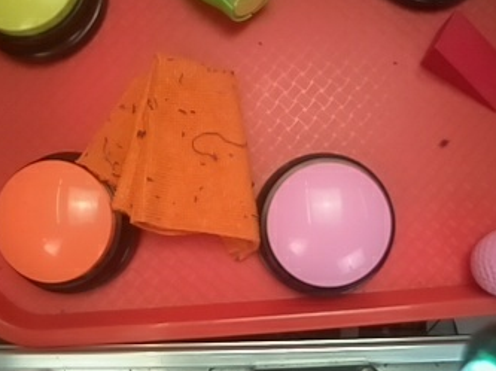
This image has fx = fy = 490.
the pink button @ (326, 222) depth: 11 inches
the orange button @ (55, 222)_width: 3 inches
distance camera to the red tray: 11 inches
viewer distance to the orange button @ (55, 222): 11 inches
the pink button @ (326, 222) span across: 3 inches
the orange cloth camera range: 11 inches
